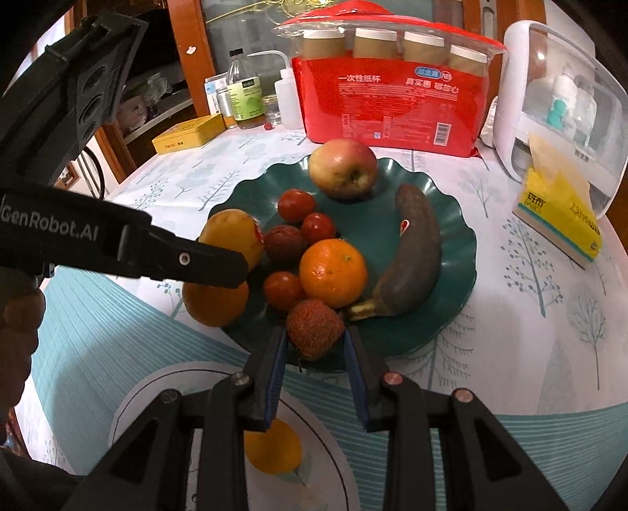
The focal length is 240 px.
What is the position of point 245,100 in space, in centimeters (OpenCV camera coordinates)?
(-14.9, -36.4, 40.5)

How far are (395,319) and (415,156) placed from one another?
27.6 centimetres

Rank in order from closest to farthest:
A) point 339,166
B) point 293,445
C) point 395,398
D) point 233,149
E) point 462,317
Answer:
point 395,398
point 293,445
point 462,317
point 339,166
point 233,149

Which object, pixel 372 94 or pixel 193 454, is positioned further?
pixel 372 94

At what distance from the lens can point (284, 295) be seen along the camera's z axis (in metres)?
0.157

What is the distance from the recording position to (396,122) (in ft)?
0.936

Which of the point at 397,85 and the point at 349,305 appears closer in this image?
the point at 349,305

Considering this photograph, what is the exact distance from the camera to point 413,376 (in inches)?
5.39

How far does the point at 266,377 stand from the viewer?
8.0cm

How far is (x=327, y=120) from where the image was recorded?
0.308 meters

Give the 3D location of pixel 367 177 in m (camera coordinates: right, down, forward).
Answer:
(0.050, -0.089, 0.213)

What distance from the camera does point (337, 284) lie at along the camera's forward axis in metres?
0.144

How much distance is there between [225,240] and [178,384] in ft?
0.377

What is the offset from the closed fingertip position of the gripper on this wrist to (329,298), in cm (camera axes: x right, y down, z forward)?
(0.8, -2.0, 1.6)

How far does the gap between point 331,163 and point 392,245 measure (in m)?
0.092

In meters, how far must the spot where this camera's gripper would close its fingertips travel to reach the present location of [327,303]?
0.025

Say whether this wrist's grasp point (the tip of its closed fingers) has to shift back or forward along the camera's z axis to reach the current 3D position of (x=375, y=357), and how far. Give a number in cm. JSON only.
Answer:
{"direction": "back", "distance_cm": 3.6}

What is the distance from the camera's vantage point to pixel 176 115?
1.116 meters

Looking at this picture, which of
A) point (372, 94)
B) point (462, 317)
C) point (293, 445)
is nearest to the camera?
point (293, 445)

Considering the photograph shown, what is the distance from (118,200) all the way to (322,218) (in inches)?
18.35

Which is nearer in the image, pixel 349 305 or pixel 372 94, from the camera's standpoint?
pixel 349 305

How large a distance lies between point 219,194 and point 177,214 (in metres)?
0.065

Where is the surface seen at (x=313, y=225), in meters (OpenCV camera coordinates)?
(-0.001, -0.036, 0.187)

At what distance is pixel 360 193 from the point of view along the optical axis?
225 mm

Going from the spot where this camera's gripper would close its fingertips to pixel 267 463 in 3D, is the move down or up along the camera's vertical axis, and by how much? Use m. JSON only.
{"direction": "down", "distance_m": 0.065}

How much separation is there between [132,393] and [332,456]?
168 mm

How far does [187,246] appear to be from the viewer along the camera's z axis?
0.294 ft
